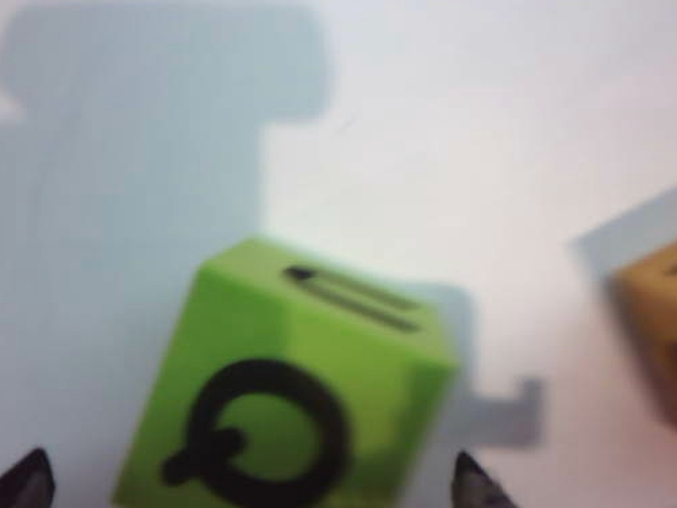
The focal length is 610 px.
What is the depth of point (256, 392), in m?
0.114
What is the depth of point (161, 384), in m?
0.116
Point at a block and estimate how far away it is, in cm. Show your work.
Position in the image: (304, 374)
Edge pixels: (164, 361), (411, 461)
Apparent span = √((411 - 164)² + (461 - 361)²) = 266 px
Real span ≈ 5.0 cm
Depth = focal length · real span / apparent span = 610 · 5.0 / 266 = 11.5 cm
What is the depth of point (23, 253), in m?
0.170
